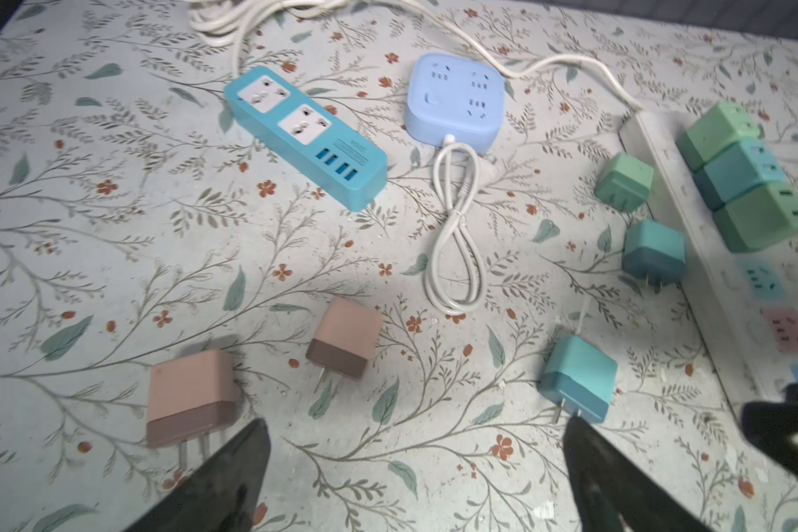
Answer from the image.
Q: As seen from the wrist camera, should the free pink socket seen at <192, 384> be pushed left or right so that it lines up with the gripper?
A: Right.
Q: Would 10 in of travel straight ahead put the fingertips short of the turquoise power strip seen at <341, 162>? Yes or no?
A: No.
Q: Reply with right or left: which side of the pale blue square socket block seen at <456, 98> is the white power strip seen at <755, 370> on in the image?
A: Right.
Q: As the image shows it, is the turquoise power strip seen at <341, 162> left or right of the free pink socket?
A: Right.
